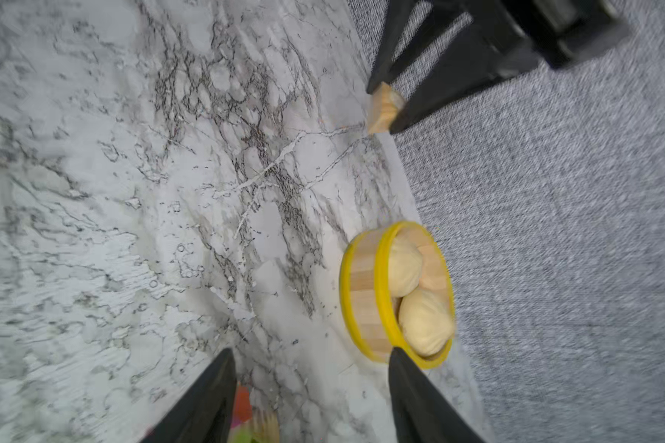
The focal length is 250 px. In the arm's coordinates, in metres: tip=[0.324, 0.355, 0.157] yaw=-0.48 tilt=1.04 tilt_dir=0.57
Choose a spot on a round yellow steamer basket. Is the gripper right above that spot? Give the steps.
Round yellow steamer basket: at (366, 303)
Where the gripper would land: (190, 344)
Error right in the image ≈ 0.165 m
Error up in the image ≈ 0.033 m
Image right, in the arm's axes = (cos(yaw), sin(yaw)) = (cos(-0.48), sin(-0.48)) = (0.887, -0.462)
Image up, in the arm's axes = (-sin(yaw), cos(yaw)) = (0.462, 0.887)
Move = error right * image right + error up * image up = 0.165 * (0.887, -0.462) + 0.033 * (0.462, 0.887) = (0.162, -0.047) m
Goal = tip + move = (0.324, 0.355) + (0.162, -0.047) = (0.486, 0.308) m
Length of the move = sqrt(0.162^2 + (-0.047)^2) = 0.169 m
Lined up (within 0.02 m)? 0.169 >= 0.02, so no
